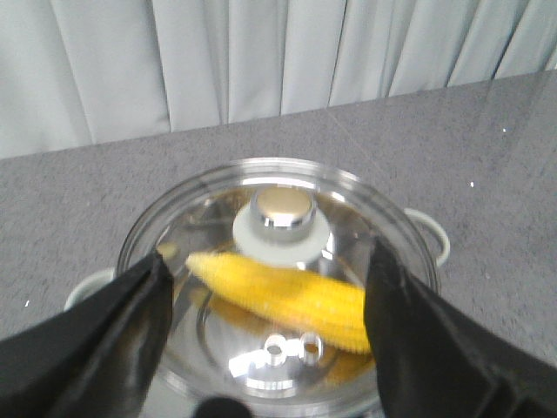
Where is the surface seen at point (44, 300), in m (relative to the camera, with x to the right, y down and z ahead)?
(-0.240, 0.113, 0.440)

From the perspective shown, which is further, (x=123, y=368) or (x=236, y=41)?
(x=236, y=41)

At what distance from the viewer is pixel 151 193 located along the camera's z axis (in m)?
0.569

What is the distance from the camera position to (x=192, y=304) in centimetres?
38.3

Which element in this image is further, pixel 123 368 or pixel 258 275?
pixel 258 275

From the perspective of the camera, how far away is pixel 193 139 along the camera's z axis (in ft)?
2.195

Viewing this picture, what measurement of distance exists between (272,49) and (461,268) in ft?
1.362

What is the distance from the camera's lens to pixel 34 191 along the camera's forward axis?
561 millimetres

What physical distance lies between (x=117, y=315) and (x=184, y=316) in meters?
0.309

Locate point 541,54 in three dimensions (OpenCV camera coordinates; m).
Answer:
(0.547, -0.282, 0.896)

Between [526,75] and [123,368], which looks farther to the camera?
[526,75]

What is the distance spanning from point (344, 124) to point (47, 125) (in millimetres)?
455

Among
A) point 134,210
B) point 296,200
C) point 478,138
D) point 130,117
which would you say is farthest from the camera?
point 478,138

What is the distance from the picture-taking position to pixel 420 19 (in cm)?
71.9

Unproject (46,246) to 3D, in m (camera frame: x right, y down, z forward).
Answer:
(-0.267, 0.065, 0.494)

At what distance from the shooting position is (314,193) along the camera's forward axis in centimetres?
40.3

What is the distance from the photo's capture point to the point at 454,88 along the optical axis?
0.851 metres

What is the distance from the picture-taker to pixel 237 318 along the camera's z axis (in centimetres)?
37.5

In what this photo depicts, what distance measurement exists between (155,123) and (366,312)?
0.604m

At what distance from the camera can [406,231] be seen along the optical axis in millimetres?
355

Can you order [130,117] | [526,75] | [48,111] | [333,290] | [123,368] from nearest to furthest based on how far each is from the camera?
1. [123,368]
2. [333,290]
3. [48,111]
4. [130,117]
5. [526,75]

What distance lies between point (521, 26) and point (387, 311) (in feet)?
2.955

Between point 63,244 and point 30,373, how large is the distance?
0.485m
